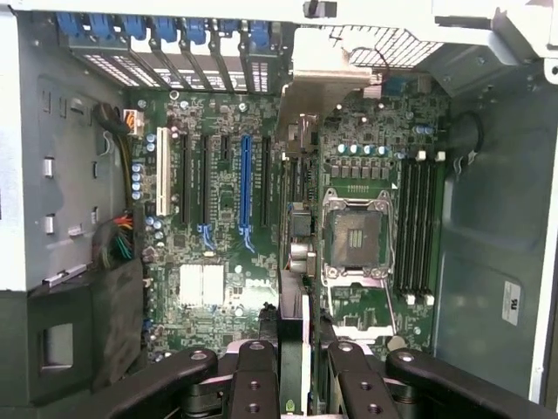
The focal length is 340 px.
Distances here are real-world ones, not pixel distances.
As the crow flies, the point at (340, 18) to the point at (407, 200) is 8 inches.
Subtracting the depth of the point at (319, 345) from that of the point at (407, 200) gives 9 inches.
Relative to the camera, the point at (130, 364) sits at a depth of 12 inches.
The point at (215, 123) appears at a camera distance of 14 inches.
